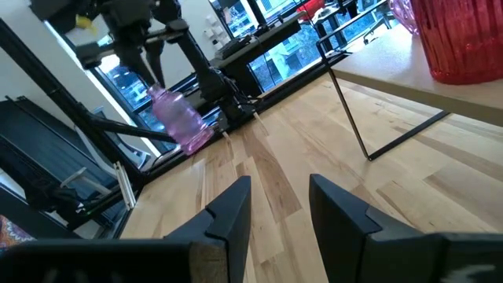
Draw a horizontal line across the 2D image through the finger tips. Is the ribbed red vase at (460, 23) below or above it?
Above
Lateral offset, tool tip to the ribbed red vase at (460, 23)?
0.099 m to the right
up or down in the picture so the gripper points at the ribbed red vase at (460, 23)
Up
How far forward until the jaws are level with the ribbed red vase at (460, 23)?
0.054 m
